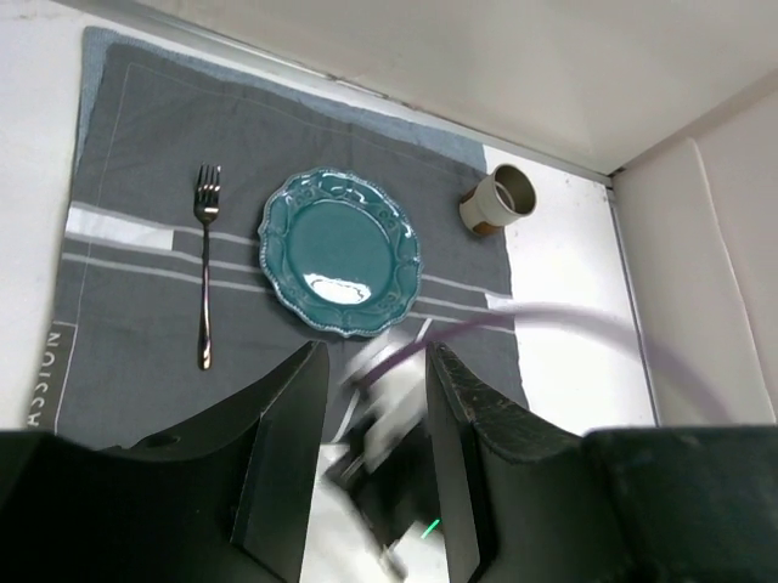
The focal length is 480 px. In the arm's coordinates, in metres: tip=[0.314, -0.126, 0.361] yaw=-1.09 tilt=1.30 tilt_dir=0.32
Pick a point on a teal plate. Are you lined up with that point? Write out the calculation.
Teal plate: pixel (338, 243)
Going straight down, the gripper lands at: (197, 436)
Gap right in the picture ~ 0.127 m
Gap up in the picture ~ 0.222 m
Picture right, in the arm's axes = (cos(yaw), sin(yaw)) = (cos(-1.09), sin(-1.09)) = (0.462, -0.887)
Picture up, in the arm's axes = (-sin(yaw), cos(yaw)) = (0.887, 0.462)
Move = gap right * picture right + gap up * picture up = 0.127 * (0.462, -0.887) + 0.222 * (0.887, 0.462) = (0.256, -0.010) m
Target = tip + move = (0.314, -0.126) + (0.256, -0.010) = (0.570, -0.136) m
Length of the move = sqrt(0.256**2 + (-0.010)**2) = 0.256 m
Lined up (within 0.02 m)? 0.256 >= 0.02, so no
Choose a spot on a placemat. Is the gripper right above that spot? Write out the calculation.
Placemat: pixel (123, 379)
Going straight down, the gripper lands at: (197, 436)
Gap right in the picture ~ -0.068 m
Gap up in the picture ~ 0.045 m
Picture right, in the arm's axes = (cos(yaw), sin(yaw)) = (cos(-1.09), sin(-1.09)) = (0.462, -0.887)
Picture up, in the arm's axes = (-sin(yaw), cos(yaw)) = (0.887, 0.462)
Move = gap right * picture right + gap up * picture up = -0.068 * (0.462, -0.887) + 0.045 * (0.887, 0.462) = (0.008, 0.081) m
Target = tip + move = (0.314, -0.126) + (0.008, 0.081) = (0.322, -0.045) m
Length of the move = sqrt(0.008**2 + 0.081**2) = 0.081 m
Lined up (within 0.02 m)? 0.081 >= 0.02, so no
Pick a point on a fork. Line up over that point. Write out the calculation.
Fork: pixel (207, 194)
Going straight down, the gripper lands at: (197, 436)
Gap right in the picture ~ -0.024 m, ignoring height (the point only appears right of the landing spot because of the viewpoint)
Gap up in the picture ~ 0.240 m
Picture right, in the arm's axes = (cos(yaw), sin(yaw)) = (cos(-1.09), sin(-1.09)) = (0.462, -0.887)
Picture up, in the arm's axes = (-sin(yaw), cos(yaw)) = (0.887, 0.462)
Move = gap right * picture right + gap up * picture up = -0.024 * (0.462, -0.887) + 0.240 * (0.887, 0.462) = (0.202, 0.132) m
Target = tip + move = (0.314, -0.126) + (0.202, 0.132) = (0.516, 0.006) m
Length of the move = sqrt(0.202**2 + 0.132**2) = 0.241 m
Already lined up (within 0.02 m)? 0.241 >= 0.02, so no
